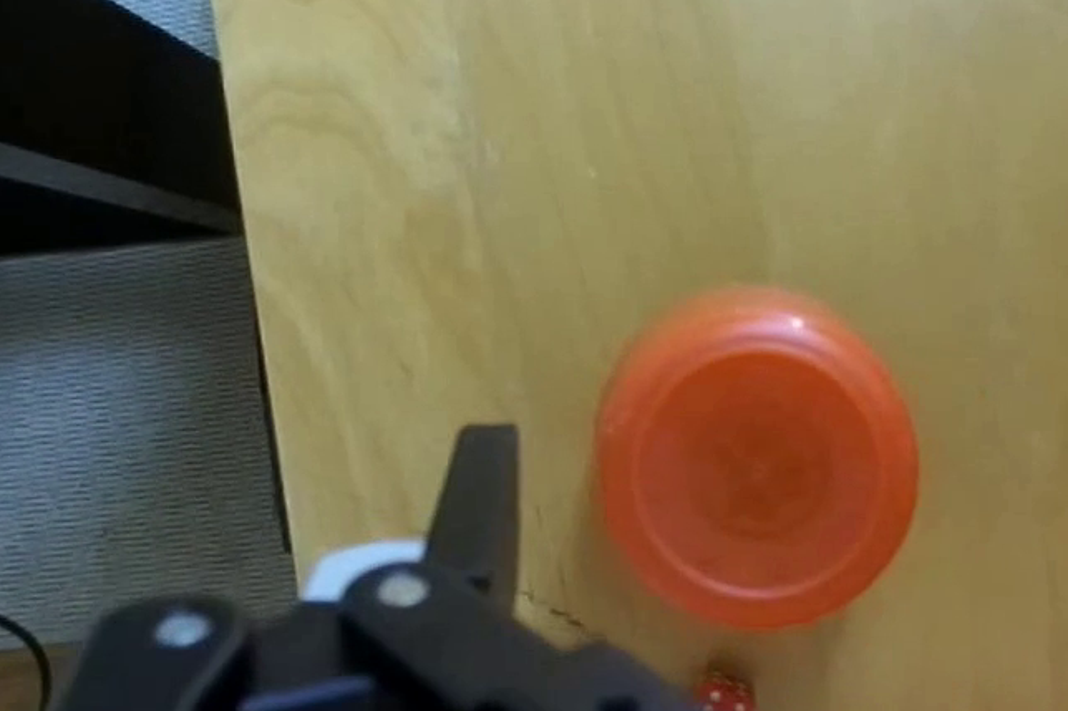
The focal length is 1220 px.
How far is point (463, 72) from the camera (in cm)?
34.2
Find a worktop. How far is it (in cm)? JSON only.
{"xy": [874, 80], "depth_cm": 33.2}
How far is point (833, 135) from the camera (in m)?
0.333
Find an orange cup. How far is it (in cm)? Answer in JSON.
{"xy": [757, 461], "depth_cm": 21.7}
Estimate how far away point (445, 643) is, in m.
0.106
